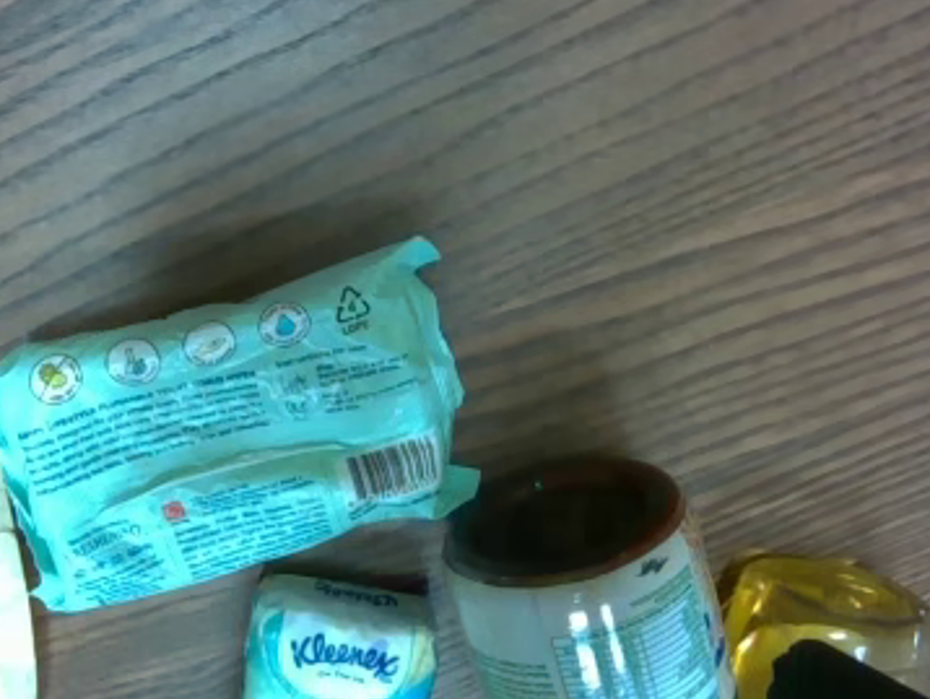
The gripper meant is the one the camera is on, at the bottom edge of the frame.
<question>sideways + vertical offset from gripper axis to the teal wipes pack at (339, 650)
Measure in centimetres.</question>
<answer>0.9 to the left, then 9.4 down</answer>
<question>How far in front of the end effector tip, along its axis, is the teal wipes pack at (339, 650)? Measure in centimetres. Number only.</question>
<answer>10.7</answer>
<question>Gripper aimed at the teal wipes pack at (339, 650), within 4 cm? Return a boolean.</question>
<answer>false</answer>
